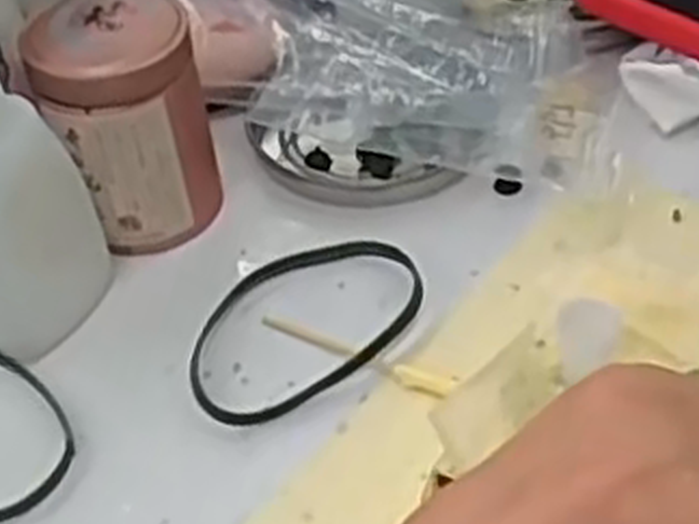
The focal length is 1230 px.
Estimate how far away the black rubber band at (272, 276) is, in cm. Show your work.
Opposite edges: (190, 389), (412, 260)
True size ~ 6.9 cm
Size in pixels = sqrt((412 - 190)**2 + (389 - 260)**2) = 257 px
Distance from the camera = focal length * true size / size in pixels = 1230 * 6.9 / 257 = 33.0 cm
